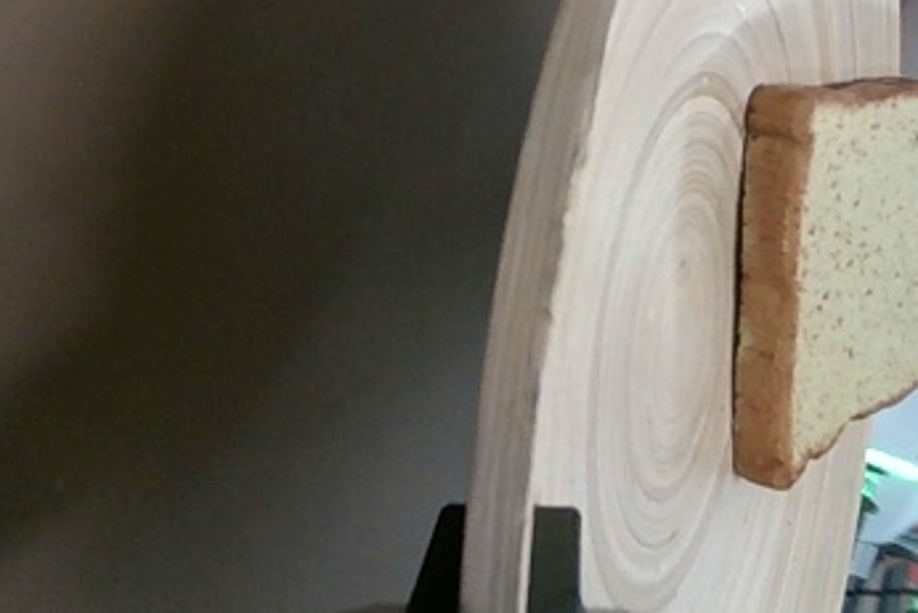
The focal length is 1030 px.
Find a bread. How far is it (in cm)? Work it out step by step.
Pixel: (860, 168)
Edges: (850, 421), (864, 84)
Span in pixels = √((864 - 850)² + (421 - 84)²) = 337 px
Physical span ≈ 10.5 cm
Distance from the camera = focal length · physical span / span in pixels = 1030 · 10.5 / 337 = 32.1 cm
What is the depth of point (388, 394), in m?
0.273
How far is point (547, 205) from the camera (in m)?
0.129
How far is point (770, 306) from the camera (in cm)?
28.3
